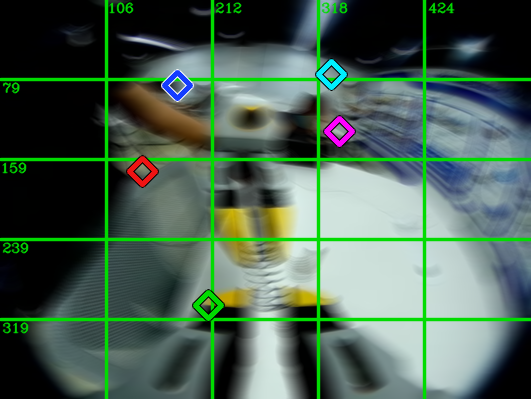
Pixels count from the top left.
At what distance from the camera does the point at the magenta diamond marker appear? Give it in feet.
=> It's 6.7 feet away.
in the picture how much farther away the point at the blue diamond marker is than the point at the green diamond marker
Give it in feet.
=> 12.0 feet farther.
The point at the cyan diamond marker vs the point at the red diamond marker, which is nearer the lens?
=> the point at the red diamond marker
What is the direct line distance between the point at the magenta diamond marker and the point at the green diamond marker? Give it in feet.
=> About 7.9 feet, straight-line.
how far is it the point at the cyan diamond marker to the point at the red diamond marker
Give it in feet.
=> I'd say 15.6 feet.
